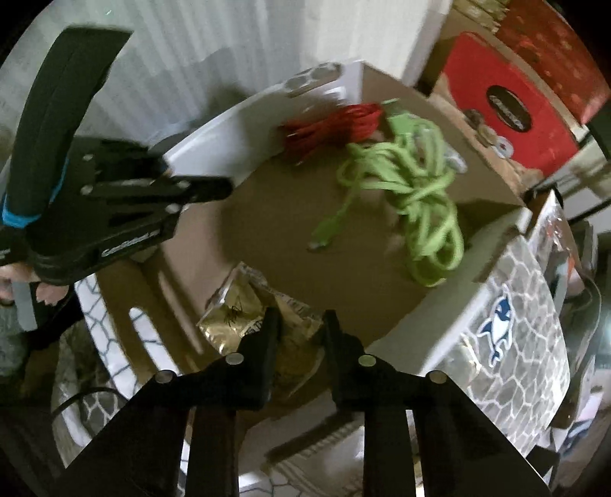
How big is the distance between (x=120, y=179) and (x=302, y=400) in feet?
0.56

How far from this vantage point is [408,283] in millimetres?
152

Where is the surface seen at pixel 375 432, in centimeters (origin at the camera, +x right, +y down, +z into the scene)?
(2.0, 4.8, 4.7)

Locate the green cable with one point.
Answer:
(420,190)

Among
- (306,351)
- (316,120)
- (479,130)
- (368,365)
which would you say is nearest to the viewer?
(368,365)

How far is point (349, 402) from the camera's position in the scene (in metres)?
0.06

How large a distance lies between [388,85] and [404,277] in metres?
0.16

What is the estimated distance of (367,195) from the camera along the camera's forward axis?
0.566 feet

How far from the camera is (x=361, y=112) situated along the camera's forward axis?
7.02 inches

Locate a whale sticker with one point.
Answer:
(497, 329)

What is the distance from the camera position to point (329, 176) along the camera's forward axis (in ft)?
0.60

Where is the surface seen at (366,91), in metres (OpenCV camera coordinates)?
(0.064, -0.155, 0.181)

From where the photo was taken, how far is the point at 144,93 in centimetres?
29.2

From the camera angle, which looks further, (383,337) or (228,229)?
(228,229)

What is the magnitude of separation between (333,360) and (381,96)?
21.1cm

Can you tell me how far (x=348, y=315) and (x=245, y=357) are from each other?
8.7 cm

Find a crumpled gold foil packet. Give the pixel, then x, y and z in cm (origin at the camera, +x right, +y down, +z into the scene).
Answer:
(228, 314), at (-4.4, 3.8, 13.9)

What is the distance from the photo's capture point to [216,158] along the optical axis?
0.540 feet

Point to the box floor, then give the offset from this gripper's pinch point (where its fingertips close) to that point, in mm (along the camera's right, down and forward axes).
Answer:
[287, 214], offset (-11, -66, 46)

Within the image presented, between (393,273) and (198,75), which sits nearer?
(393,273)

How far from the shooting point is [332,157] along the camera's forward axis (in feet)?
0.61
